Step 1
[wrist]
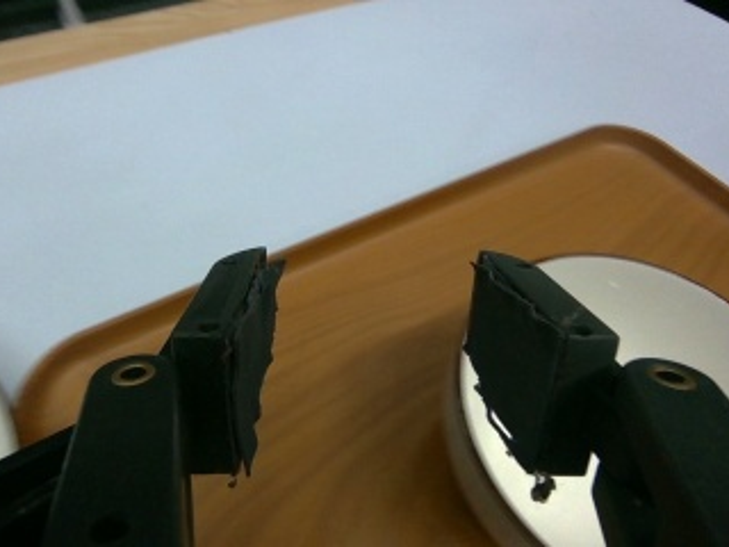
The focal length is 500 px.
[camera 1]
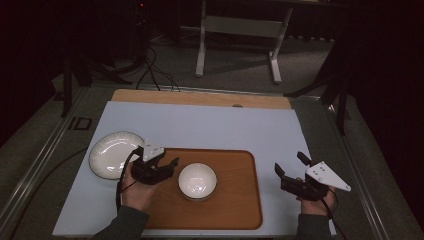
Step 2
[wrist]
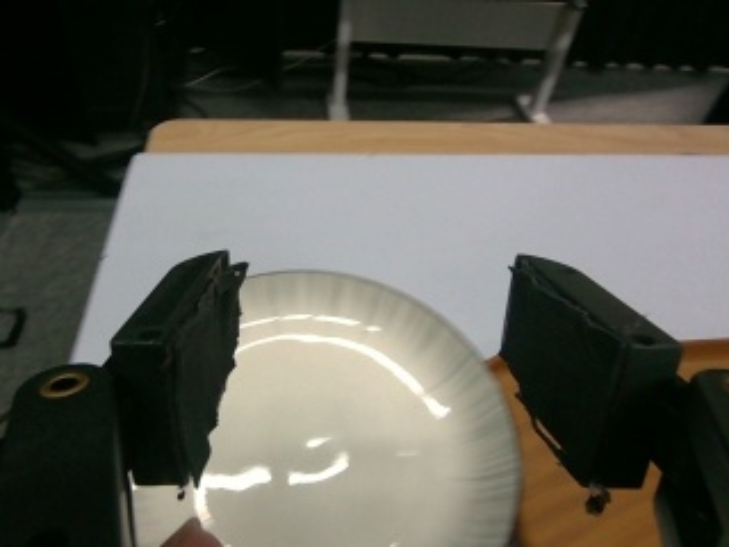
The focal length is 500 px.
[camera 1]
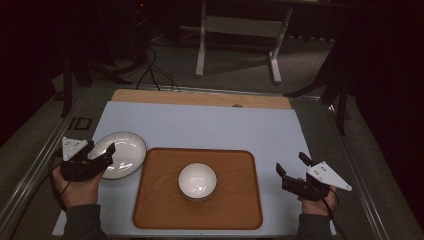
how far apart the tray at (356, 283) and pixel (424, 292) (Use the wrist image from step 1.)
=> 3.4cm
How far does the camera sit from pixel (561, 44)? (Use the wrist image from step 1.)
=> 41.0cm
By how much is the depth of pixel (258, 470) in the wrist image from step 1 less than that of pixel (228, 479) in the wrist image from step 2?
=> 2.8cm
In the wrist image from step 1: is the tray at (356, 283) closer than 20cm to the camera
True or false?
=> False
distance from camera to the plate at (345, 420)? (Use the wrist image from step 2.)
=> 24.3cm
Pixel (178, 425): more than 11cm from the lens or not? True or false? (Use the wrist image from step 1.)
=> False
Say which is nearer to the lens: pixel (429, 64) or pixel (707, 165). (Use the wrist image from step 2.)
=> Pixel (707, 165)
